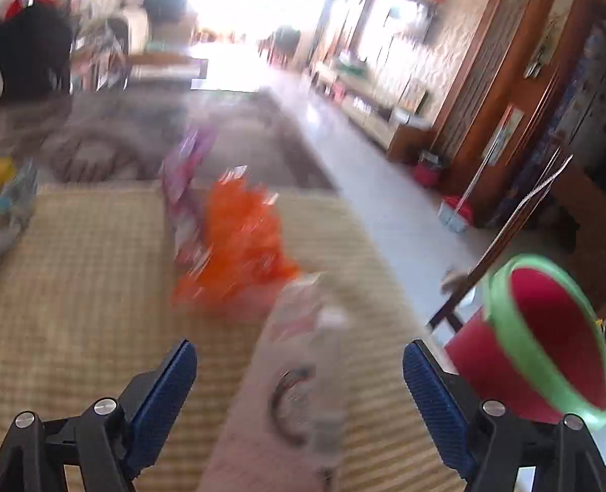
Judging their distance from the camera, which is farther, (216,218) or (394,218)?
(394,218)

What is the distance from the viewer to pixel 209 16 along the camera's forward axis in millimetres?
3697

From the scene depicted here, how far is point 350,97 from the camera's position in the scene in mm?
2886

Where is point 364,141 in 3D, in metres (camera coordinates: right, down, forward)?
(0.547, -0.931, 2.647)

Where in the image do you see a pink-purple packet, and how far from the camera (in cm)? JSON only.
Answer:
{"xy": [178, 175], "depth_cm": 25.0}

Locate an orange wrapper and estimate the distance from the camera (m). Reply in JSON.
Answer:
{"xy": [243, 247], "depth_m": 0.211}

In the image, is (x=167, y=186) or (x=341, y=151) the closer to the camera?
(x=167, y=186)

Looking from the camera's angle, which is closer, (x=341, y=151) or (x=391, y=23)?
(x=341, y=151)

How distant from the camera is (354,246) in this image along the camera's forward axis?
1.072 feet

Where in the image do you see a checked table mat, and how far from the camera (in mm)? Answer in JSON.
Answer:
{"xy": [71, 302], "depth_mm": 190}

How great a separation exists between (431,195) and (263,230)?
2.299 m

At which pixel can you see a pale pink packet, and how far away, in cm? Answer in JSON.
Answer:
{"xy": [284, 419], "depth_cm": 14.2}

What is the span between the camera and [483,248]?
193.2 cm

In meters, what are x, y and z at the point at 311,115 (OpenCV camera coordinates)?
(0.081, -1.235, 2.793)

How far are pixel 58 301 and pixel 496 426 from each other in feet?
0.892

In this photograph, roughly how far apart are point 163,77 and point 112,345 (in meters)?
1.889

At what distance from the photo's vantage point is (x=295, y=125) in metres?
0.539

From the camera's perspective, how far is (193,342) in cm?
20.2

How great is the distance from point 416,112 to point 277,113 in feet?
8.083

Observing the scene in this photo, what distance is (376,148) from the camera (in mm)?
2607

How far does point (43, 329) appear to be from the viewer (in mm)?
165
